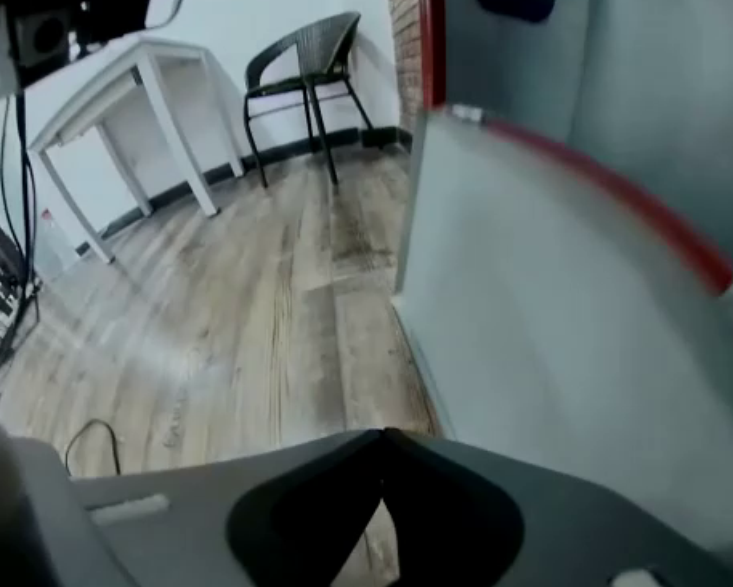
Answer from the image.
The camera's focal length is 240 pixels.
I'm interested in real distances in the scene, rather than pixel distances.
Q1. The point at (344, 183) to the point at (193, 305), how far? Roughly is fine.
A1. I get 66 cm.

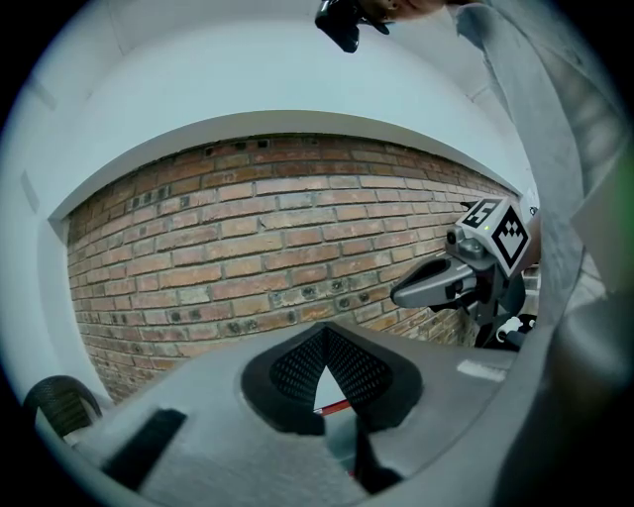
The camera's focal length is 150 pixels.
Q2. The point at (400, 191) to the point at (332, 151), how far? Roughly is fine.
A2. I get 33 cm.

